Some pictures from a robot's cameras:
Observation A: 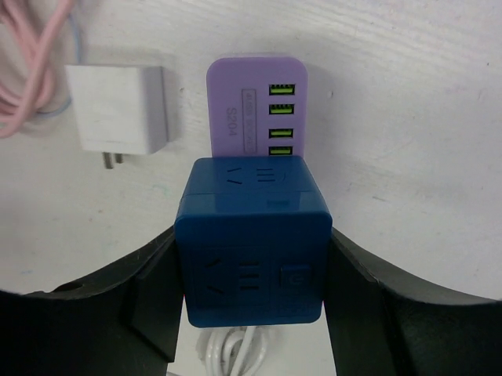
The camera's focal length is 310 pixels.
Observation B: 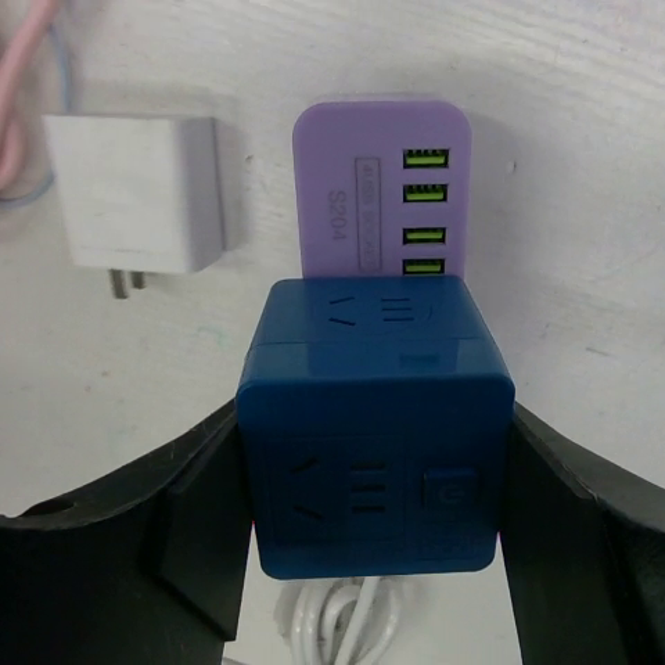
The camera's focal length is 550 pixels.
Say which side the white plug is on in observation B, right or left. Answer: left
